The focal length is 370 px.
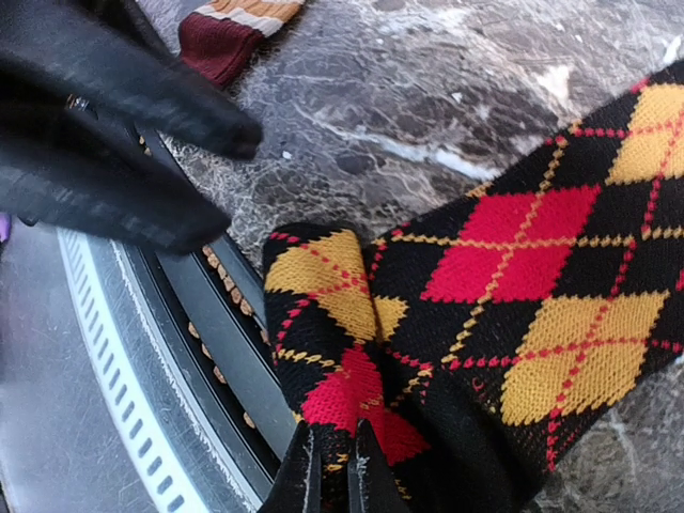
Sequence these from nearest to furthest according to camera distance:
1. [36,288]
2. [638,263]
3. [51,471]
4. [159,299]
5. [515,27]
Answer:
[638,263], [515,27], [159,299], [51,471], [36,288]

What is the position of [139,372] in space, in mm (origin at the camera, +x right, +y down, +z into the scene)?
(-97, 58, 160)

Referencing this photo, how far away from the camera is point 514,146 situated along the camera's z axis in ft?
0.339

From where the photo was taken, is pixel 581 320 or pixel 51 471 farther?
pixel 51 471

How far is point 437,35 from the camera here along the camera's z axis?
0.407ft

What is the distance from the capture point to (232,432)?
0.431 feet

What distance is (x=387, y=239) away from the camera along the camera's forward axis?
112mm

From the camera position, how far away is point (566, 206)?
3.46 inches

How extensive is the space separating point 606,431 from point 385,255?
8.6 centimetres

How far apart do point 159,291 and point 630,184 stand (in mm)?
196

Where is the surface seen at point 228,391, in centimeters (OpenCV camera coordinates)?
(-4.3, 5.6, 14.1)

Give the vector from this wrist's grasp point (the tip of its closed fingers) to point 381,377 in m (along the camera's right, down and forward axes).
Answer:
(0.014, -0.017, 0.009)

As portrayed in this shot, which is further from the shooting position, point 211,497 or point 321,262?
point 211,497

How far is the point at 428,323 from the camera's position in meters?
0.099

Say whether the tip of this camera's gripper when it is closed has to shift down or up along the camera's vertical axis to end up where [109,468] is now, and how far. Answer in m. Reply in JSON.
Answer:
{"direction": "down", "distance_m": 0.074}

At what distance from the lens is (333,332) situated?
95 millimetres

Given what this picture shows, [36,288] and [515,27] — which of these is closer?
[515,27]

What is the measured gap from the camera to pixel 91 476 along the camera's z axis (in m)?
0.174

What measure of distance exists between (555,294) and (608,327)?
1.8 cm

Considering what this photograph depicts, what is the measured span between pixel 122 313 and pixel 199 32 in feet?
0.550

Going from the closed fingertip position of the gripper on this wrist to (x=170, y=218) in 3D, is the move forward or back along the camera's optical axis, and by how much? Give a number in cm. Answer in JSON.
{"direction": "back", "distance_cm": 4.8}

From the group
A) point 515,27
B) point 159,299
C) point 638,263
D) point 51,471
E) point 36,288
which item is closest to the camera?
point 638,263

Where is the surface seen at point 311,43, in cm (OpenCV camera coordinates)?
(-1.0, -10.2, 15.4)

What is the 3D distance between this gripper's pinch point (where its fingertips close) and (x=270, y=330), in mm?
36

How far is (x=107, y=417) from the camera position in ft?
0.559

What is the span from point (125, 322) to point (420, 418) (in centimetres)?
15.7

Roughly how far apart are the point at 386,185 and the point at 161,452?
0.156m
